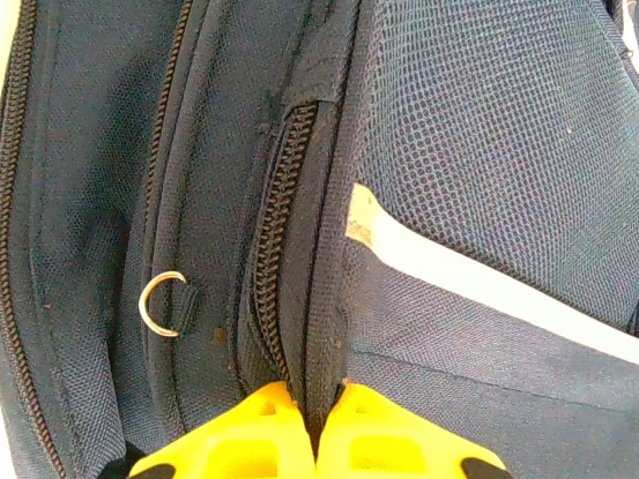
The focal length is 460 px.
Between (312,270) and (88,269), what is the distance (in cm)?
6.5

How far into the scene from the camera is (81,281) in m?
0.112

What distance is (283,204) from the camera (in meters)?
0.086

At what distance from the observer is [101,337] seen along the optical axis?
0.114m

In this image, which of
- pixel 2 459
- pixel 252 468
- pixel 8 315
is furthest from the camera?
pixel 2 459

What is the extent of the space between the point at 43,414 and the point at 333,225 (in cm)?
8.4

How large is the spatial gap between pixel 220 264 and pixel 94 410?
4.9 cm

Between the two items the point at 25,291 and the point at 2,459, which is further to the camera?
the point at 2,459

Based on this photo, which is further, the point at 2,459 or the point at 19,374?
the point at 2,459

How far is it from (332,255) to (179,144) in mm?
47

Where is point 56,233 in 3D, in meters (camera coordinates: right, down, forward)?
(-0.064, -0.001, 0.109)

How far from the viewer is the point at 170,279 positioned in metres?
0.107

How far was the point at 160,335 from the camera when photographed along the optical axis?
109 mm

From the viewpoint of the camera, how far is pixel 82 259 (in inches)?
4.45

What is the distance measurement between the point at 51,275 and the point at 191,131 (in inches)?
1.92

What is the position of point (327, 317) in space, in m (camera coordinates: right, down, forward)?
(0.001, 0.014, 0.082)

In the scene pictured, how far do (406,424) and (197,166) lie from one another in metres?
0.070

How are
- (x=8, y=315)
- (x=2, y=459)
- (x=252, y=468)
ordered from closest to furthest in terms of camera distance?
(x=252, y=468)
(x=8, y=315)
(x=2, y=459)

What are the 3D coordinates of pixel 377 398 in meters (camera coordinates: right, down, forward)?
(0.011, 0.029, 0.083)

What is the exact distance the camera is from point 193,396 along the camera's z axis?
0.110 metres

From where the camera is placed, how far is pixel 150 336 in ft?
0.361

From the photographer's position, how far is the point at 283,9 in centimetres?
10.1

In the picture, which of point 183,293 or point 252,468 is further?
point 183,293
